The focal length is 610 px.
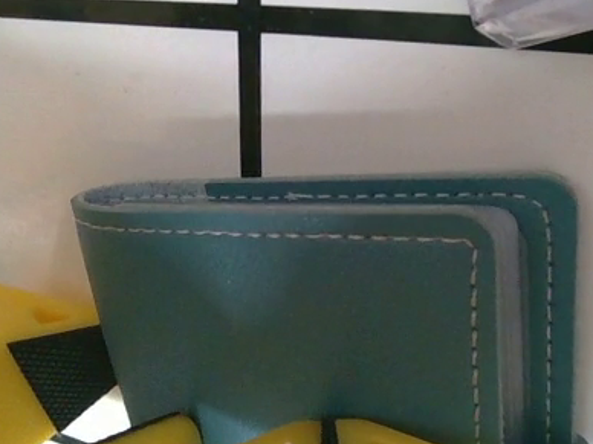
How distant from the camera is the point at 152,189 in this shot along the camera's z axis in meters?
0.108

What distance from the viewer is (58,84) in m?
0.112

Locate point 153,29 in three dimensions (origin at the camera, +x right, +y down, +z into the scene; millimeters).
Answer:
(-23, -31, 100)

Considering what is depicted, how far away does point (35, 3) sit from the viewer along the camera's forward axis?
0.353 ft

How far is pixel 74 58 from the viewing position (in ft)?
0.355

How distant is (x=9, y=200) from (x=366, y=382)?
8.6 centimetres

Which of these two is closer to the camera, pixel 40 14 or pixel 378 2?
pixel 378 2

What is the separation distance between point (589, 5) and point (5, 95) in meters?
0.103

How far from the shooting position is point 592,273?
3.30 inches

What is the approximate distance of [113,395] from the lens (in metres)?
0.134

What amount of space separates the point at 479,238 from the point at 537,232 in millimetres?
12

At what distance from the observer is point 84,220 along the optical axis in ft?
0.334

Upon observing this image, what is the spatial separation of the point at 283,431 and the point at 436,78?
0.176 feet

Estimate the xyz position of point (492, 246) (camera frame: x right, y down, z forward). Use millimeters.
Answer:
(23, 3, 71)

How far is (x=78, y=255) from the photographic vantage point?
4.92 inches

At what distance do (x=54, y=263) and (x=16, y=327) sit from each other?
0.065 feet

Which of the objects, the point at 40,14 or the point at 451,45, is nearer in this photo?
the point at 451,45

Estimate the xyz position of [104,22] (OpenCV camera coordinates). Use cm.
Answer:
(-3.2, -3.4, 10.3)

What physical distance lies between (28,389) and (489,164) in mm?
92

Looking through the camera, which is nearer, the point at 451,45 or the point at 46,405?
the point at 451,45

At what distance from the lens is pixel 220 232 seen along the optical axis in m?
0.087
